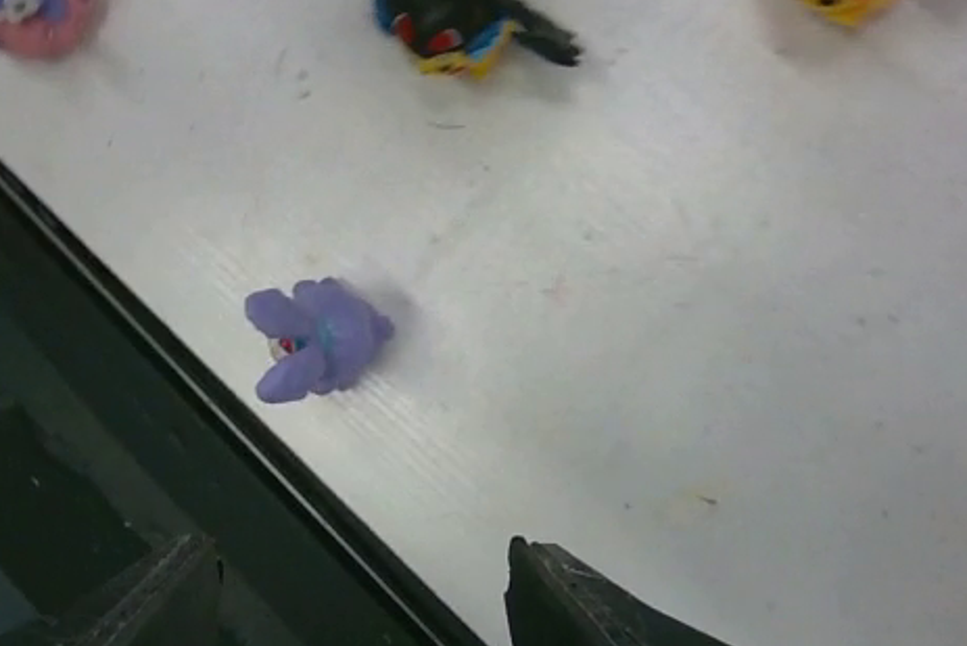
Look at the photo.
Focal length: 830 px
Input: The black winged toy located at 456,21 — how far ahead of the fingertips along the approach axis in m? Answer in a sentence.
Output: Ignoring sideways offset, the black winged toy located at 456,21 is ahead of the fingertips along the tool axis by 0.192 m.
Input: Straight-line distance, gripper fingertips to the small purple toy located at 324,335 in m? Reply in plain English.
Output: Straight-line range from the fingertips to the small purple toy located at 324,335: 0.152 m.
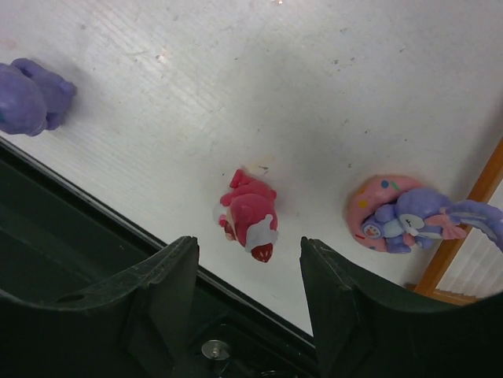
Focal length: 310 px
Input: The pink toy located at 245,213 — how far ahead of the fingertips along the approach axis in m? Answer in a sentence.
Output: Ignoring sideways offset, the pink toy located at 245,213 is ahead of the fingertips along the tool axis by 0.029 m.
